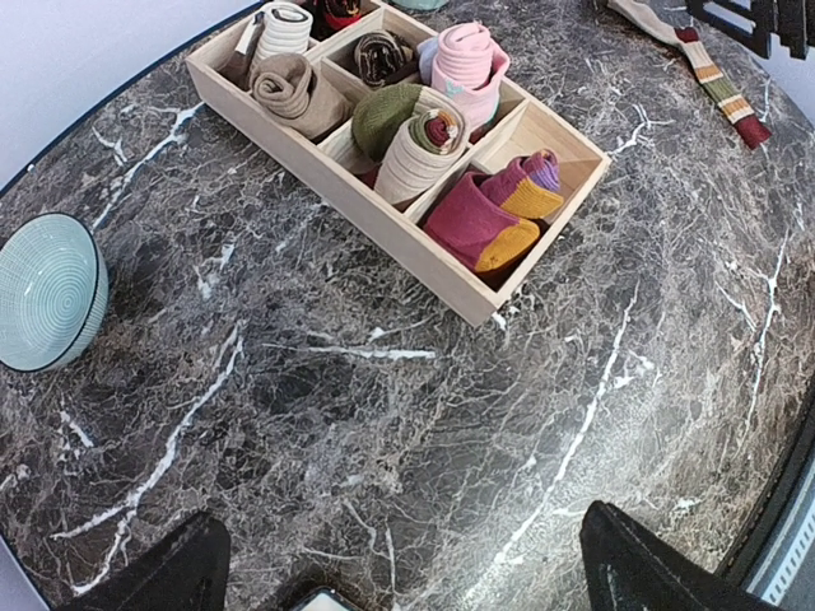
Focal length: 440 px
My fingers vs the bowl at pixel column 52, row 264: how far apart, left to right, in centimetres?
Should be 25.7 centimetres left.

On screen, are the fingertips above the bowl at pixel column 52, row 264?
No.

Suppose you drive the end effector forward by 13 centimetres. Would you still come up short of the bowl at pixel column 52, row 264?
yes

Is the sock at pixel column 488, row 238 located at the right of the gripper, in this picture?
yes

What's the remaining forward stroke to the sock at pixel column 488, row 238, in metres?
Roughly 0.202 metres.

